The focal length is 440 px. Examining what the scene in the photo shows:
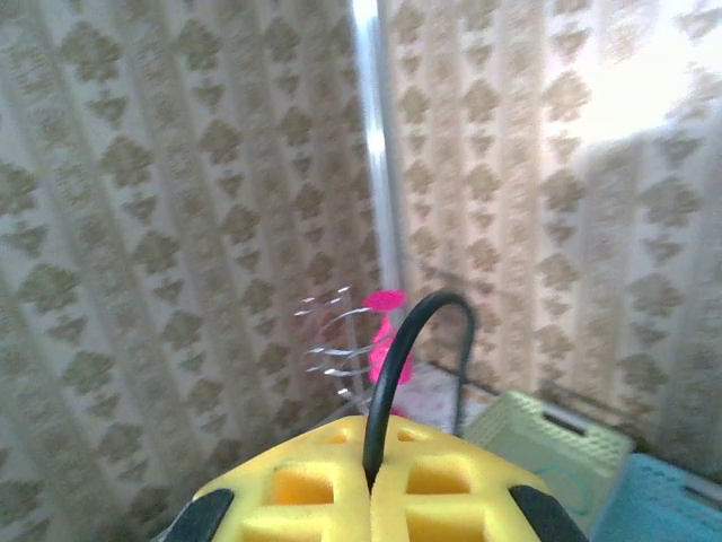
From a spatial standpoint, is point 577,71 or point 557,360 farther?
point 557,360

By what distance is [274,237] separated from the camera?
0.786m

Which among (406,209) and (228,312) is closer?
(228,312)

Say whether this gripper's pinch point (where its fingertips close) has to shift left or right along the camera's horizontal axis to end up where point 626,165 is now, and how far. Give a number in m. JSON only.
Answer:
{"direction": "right", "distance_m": 0.351}

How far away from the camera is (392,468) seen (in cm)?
7.0

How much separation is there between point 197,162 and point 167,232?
0.377 ft

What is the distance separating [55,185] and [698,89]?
0.783m

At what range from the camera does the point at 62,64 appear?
525mm

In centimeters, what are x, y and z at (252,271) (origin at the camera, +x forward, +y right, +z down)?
(76.9, -19.6, 0.2)

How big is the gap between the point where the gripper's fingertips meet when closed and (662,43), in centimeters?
62.2

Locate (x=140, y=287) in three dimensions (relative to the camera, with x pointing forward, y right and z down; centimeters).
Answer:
(64.9, -33.1, 2.5)

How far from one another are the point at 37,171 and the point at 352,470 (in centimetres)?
63.2

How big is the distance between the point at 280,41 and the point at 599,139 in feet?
1.663

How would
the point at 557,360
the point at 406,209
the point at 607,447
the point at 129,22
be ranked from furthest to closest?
the point at 406,209 > the point at 557,360 > the point at 607,447 > the point at 129,22

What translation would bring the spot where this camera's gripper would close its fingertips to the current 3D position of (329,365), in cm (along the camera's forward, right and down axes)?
(84.8, -7.4, 16.6)

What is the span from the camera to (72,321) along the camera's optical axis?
0.599 meters

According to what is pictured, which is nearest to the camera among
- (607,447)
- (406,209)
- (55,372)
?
(55,372)

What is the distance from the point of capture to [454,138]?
0.771 meters

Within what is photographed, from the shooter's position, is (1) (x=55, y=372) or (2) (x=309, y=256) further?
(2) (x=309, y=256)

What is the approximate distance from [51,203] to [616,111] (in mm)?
738

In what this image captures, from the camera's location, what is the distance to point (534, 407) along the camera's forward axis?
75.7cm

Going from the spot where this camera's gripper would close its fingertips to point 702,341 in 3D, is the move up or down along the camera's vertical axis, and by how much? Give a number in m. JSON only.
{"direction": "down", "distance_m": 0.061}

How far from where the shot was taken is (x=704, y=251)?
21.85 inches

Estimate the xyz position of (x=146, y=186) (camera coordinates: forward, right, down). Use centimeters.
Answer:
(62.3, -31.0, -11.9)

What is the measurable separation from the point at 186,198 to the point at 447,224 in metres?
0.469

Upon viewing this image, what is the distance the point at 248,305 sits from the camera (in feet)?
2.563

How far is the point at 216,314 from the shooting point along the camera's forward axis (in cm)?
74.3
